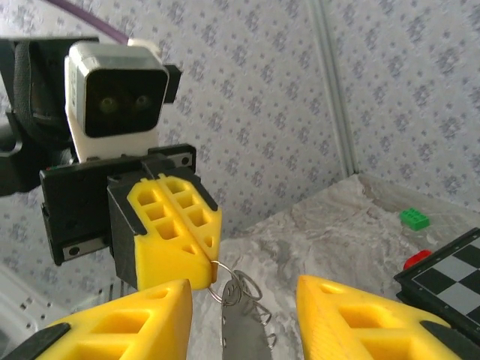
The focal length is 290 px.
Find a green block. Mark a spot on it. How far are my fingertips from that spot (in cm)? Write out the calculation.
Where the fingertips would meet: pixel (244, 291), depth ≈ 9.3 cm
Green block: pixel (412, 217), depth ≈ 59.7 cm
Forward = object depth − fingertip depth = 59.7 − 9.3 = 50.4 cm
Right of the fingertips ≈ 35.2 cm
Down from the fingertips ≈ 4.2 cm
Total distance = √(forward² + right² + down²) = √(50.4² + 35.2² + 4.2²) = 61.6 cm
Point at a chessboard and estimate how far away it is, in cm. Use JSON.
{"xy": [440, 285], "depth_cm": 41.9}
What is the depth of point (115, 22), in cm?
62.0
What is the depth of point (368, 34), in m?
0.67
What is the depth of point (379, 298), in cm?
7.4
